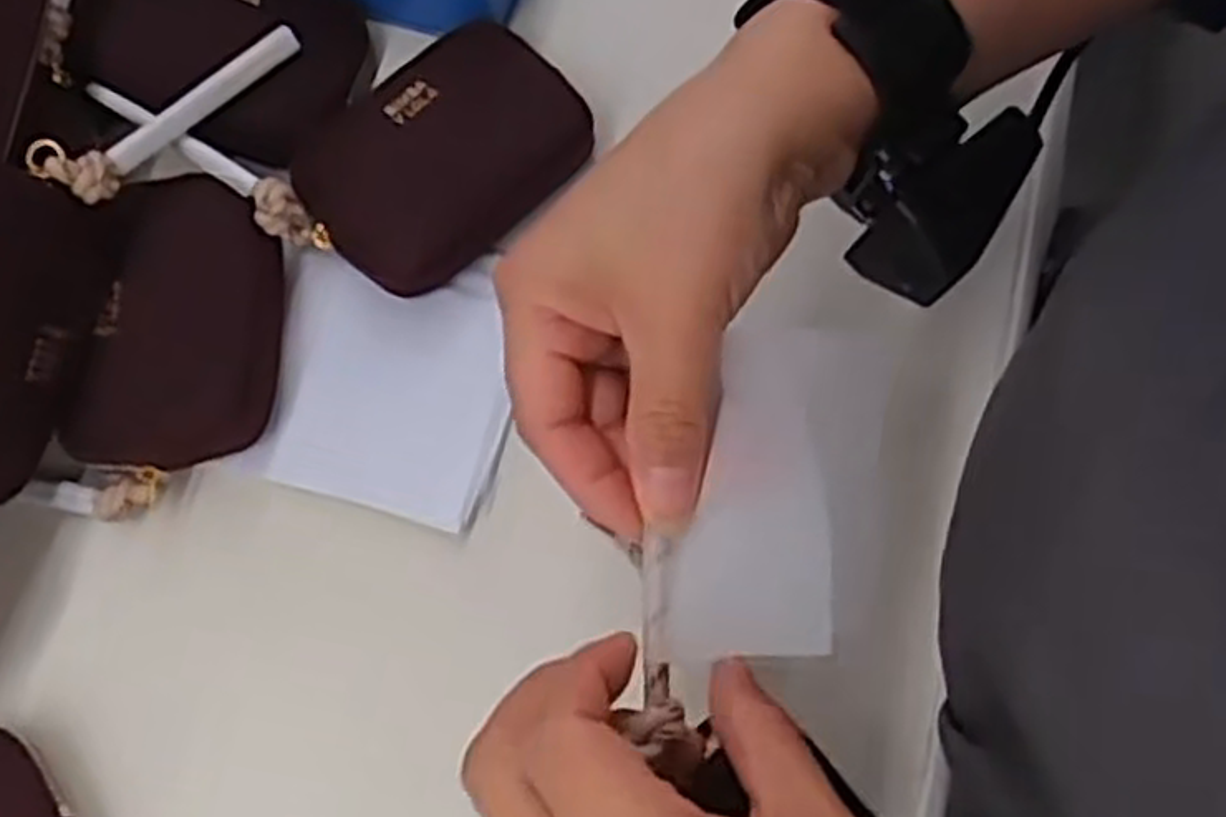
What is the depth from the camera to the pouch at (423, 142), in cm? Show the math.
Edge pixels: (330, 246), (561, 73)
Actual size across the view: about 11.9 cm
Size in the image = sqrt((561 - 330)^2 + (246 - 73)^2) = 289 px
Focal length: about 1140 px
Depth = focal length * actual size / size in the image = 1140 * 11.9 / 289 = 46.9 cm
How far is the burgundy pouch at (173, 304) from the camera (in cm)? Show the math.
Edge pixels: (173, 177), (171, 471)
Actual size across the view: about 11.5 cm
Size in the image = sqrt((173 - 171)^2 + (471 - 177)^2) = 294 px
Depth = focal length * actual size / size in the image = 1140 * 11.5 / 294 = 44.6 cm
